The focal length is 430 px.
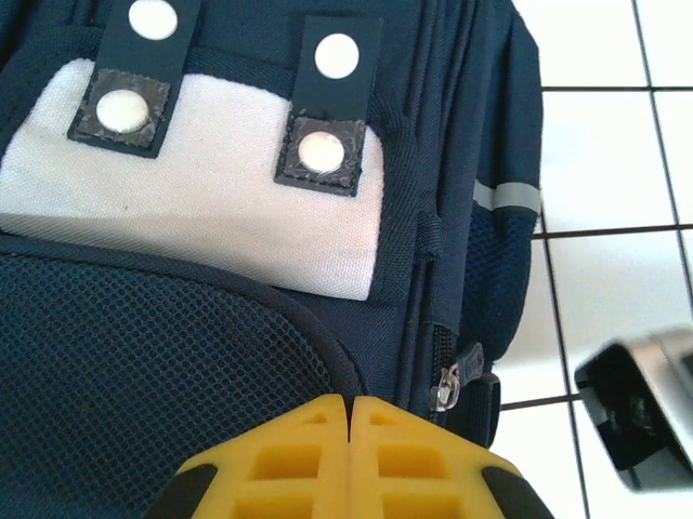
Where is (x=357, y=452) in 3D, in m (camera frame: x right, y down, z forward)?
(0.002, 0.030, 0.067)

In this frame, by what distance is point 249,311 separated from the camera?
0.116m

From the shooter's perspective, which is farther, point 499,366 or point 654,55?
point 654,55

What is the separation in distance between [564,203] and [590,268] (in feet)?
0.146

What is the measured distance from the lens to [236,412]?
0.110m

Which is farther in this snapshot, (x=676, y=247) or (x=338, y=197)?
(x=676, y=247)

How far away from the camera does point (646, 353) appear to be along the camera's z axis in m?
0.122

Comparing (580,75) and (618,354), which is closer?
(618,354)

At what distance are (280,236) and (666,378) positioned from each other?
0.118m

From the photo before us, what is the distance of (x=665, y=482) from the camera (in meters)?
0.126

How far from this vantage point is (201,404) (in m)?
0.109

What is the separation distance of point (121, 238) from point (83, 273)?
1.8 centimetres

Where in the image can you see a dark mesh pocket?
(141, 368)

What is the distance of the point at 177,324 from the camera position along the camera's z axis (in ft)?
0.374

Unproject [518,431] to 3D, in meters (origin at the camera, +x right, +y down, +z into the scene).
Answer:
(0.102, 0.099, 0.249)

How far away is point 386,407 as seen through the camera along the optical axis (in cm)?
8.4

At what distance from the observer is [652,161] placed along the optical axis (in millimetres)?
290

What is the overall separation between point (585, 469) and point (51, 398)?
10.84 inches
